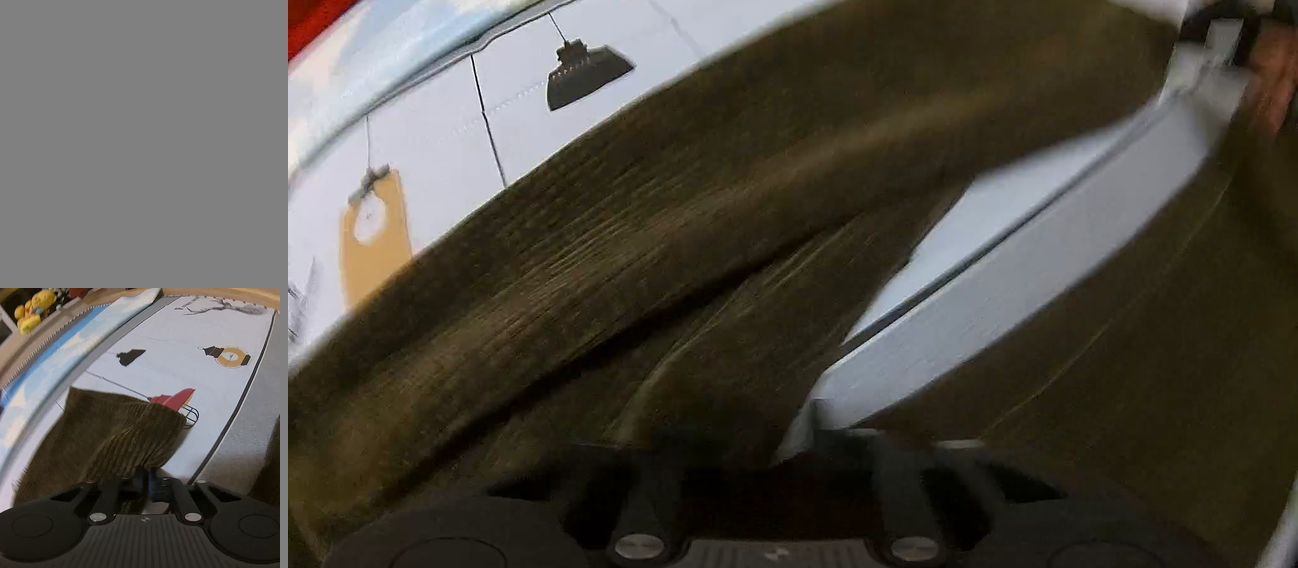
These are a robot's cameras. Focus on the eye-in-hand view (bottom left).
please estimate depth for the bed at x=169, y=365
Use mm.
Roughly 222 millimeters

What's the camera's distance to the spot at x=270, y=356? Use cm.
Roughly 15.9 centimeters

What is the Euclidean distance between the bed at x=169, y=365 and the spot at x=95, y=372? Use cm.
Roughly 15.0 centimeters

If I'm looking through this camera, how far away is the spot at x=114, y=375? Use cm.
Roughly 26.2 centimeters

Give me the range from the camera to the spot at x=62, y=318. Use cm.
Roughly 79.4 centimeters

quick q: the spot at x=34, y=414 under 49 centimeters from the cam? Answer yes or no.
Yes

